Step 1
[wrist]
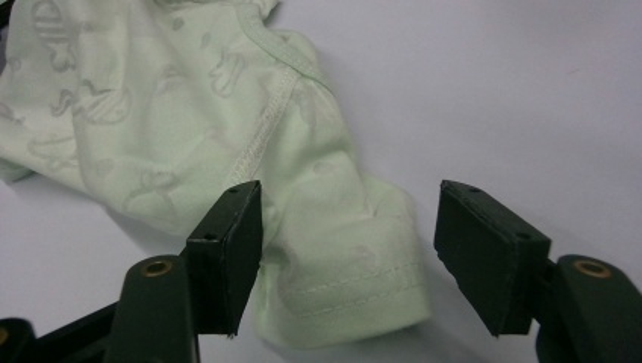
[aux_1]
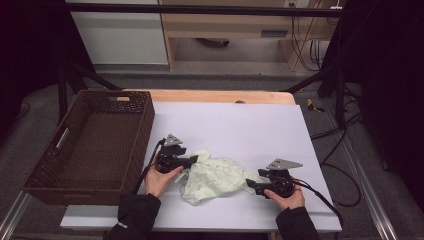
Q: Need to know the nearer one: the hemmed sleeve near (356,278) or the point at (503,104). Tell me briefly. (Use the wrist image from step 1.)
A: The hemmed sleeve near (356,278) is closer.
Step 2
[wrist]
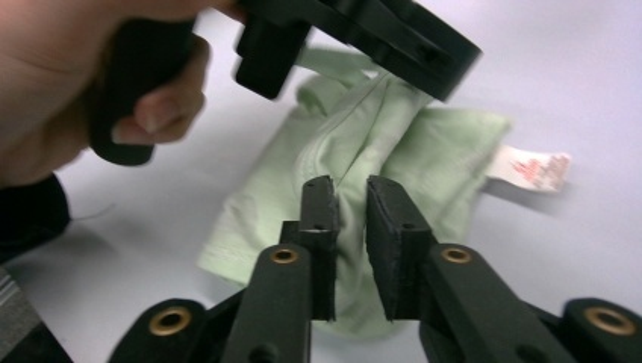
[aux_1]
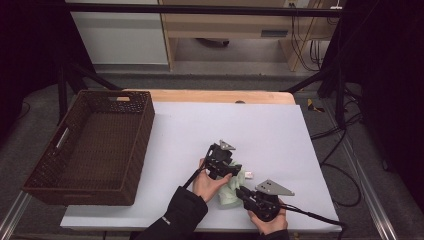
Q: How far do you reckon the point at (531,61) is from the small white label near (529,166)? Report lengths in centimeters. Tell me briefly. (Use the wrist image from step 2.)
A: I'd say 8.8 centimeters.
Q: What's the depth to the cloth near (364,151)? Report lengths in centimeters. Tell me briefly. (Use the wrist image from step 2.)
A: The camera is 10.7 centimeters from the cloth near (364,151).
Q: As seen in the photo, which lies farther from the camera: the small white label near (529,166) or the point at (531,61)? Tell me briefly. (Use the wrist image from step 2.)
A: The point at (531,61).
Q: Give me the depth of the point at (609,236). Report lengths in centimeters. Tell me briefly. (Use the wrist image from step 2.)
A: Depth: 12.1 centimeters.
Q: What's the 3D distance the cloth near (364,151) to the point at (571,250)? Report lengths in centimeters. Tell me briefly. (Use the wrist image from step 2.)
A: Straight line: 8.7 centimeters.
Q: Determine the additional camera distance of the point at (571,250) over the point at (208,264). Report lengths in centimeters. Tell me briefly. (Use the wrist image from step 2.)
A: 2.2 centimeters behind.
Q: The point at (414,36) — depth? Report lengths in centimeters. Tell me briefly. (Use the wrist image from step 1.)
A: 18.2 centimeters or so.
